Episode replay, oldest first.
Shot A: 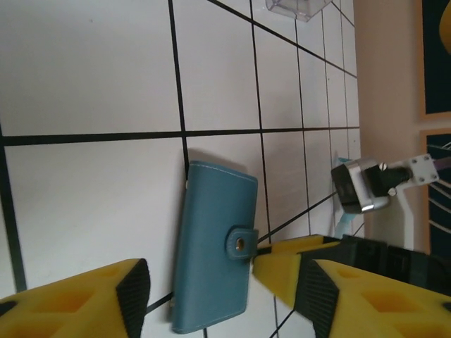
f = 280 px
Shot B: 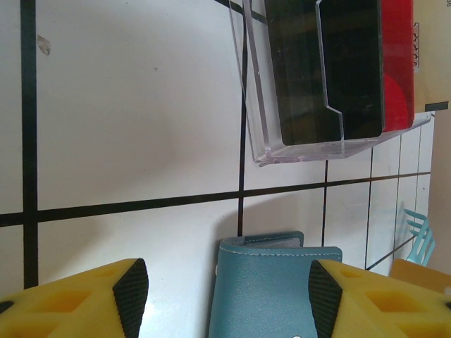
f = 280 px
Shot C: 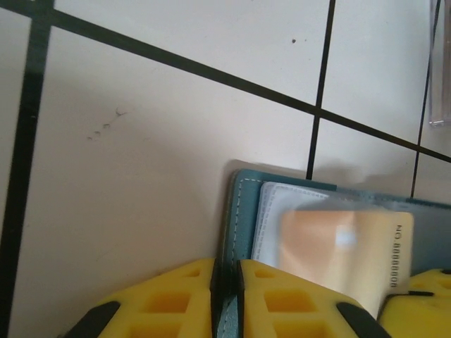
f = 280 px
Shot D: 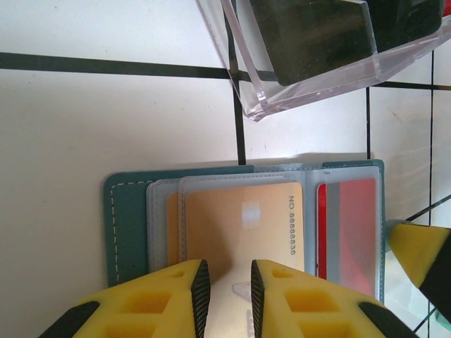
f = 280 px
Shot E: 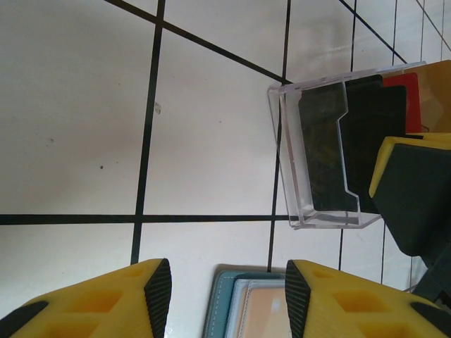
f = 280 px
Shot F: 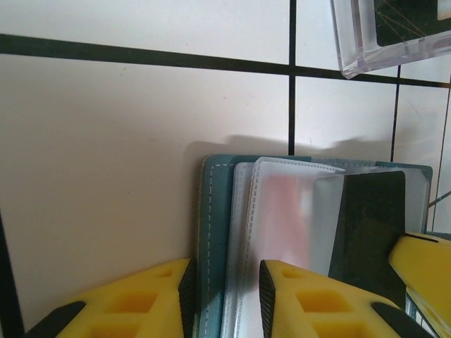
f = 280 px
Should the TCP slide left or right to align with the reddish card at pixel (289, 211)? right
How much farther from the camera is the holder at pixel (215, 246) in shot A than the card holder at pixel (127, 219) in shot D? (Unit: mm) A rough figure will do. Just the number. 98
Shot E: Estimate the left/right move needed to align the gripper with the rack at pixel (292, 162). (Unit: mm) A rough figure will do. 50 right
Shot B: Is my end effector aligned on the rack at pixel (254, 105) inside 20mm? No.
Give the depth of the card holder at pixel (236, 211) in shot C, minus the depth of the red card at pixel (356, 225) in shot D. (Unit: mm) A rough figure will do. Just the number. -51
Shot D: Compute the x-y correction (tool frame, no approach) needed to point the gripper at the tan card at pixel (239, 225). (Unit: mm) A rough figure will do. 4 right / 8 up
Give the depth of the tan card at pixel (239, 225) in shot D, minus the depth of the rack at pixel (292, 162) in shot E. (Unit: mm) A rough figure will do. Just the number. -109
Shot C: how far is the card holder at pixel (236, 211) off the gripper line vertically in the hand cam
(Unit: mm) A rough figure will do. 18 up
